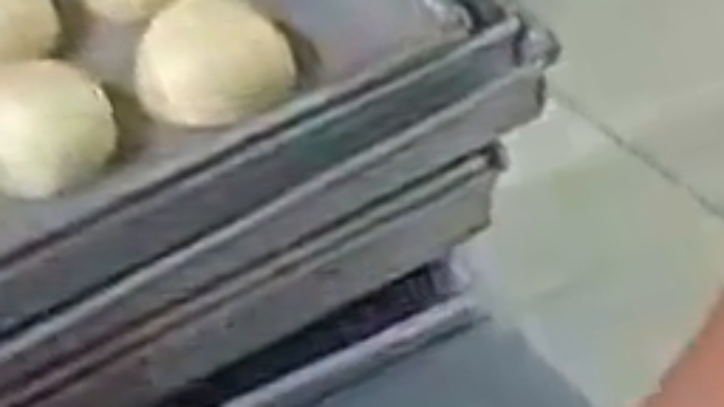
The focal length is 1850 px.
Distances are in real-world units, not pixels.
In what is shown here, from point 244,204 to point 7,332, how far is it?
8.4 centimetres

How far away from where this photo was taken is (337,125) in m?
0.59

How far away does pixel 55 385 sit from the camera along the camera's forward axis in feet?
1.88

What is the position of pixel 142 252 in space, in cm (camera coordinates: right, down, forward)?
(-6.8, 1.6, 57.8)

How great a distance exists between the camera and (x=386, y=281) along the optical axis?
622 mm

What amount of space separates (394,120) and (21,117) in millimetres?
120

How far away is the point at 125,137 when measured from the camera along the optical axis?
623 millimetres

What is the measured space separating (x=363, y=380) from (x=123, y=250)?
3.69 inches

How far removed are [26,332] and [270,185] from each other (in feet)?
0.29

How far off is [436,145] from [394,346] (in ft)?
0.22

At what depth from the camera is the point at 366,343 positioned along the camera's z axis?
61.2cm

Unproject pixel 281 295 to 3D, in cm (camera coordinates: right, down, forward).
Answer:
(-2.6, 3.0, 60.0)

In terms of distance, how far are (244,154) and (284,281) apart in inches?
1.79

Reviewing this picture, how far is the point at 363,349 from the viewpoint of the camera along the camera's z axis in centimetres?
61.2

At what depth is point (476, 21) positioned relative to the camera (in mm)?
621

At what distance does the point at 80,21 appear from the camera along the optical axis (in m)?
0.65

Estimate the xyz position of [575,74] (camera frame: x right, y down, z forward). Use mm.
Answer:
(272, -163, 2350)

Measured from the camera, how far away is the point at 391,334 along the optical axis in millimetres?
615
